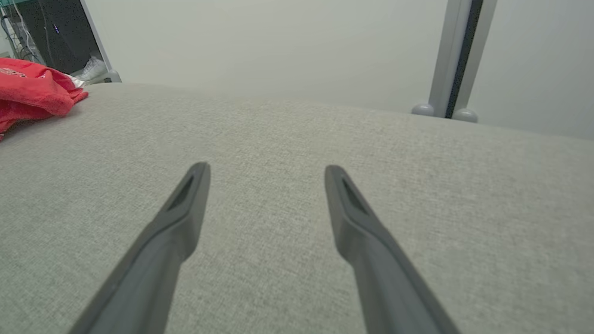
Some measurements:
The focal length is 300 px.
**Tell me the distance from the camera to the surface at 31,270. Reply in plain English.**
16.4 cm or so.

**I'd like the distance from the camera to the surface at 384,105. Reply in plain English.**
I'd estimate 59.9 cm.

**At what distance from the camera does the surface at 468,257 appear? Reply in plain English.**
The surface at 468,257 sits about 16.1 cm away.

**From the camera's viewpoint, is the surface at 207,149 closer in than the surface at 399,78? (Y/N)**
Y.

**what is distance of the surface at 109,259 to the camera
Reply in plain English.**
That's 16.8 cm.

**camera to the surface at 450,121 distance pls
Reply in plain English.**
Roughly 29.7 cm from the viewpoint.

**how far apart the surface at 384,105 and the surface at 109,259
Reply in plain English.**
Estimated: 54.9 cm.

